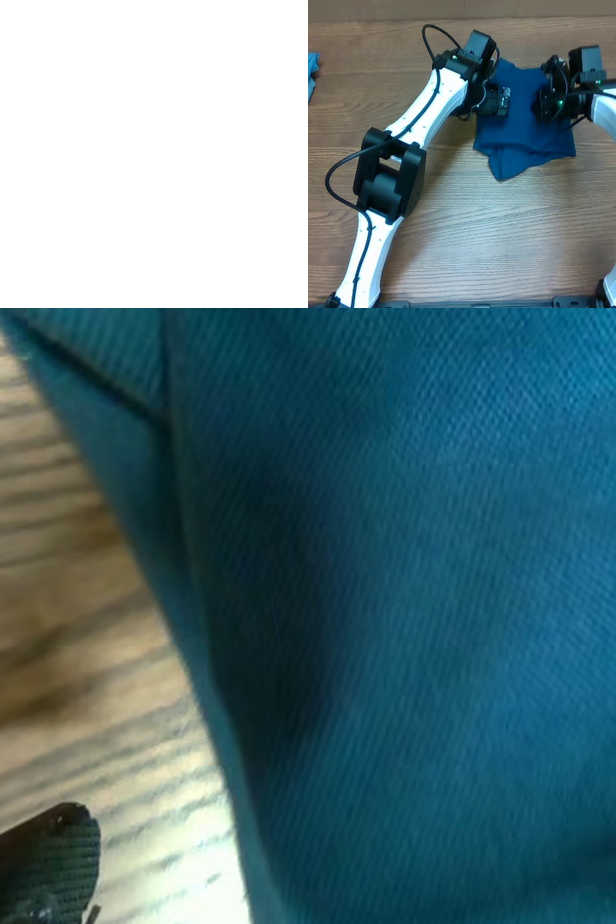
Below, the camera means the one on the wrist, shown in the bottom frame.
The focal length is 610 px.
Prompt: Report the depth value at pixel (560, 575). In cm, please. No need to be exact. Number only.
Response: 8

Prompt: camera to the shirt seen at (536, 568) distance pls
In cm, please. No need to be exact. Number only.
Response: 8

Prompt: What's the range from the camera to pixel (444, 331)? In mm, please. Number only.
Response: 81

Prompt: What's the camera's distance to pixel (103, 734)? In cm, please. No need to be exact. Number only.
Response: 12

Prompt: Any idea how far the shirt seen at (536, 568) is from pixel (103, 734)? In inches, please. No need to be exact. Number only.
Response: 3

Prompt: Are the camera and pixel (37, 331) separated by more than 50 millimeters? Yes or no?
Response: yes

